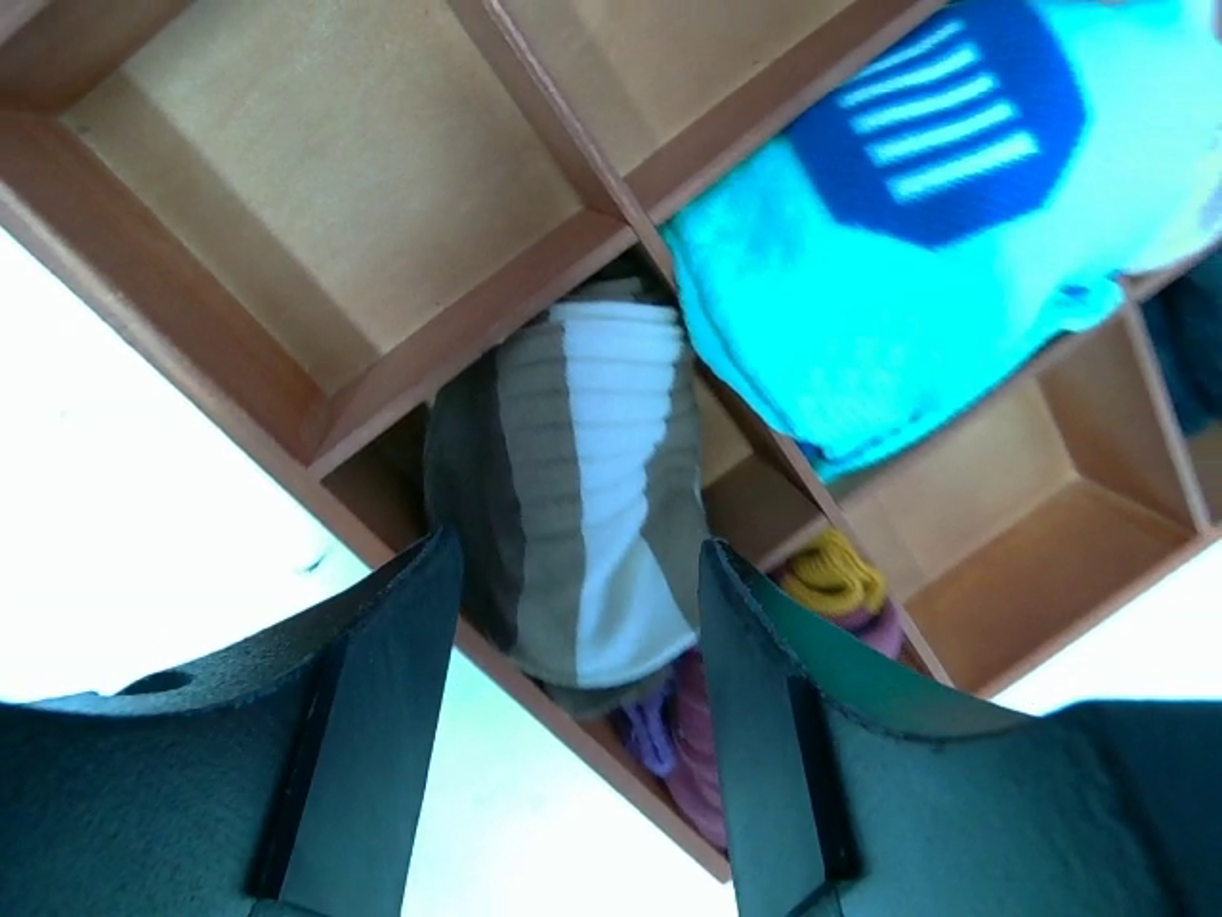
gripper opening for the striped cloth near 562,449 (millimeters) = 64
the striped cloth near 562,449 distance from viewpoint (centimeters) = 15.1
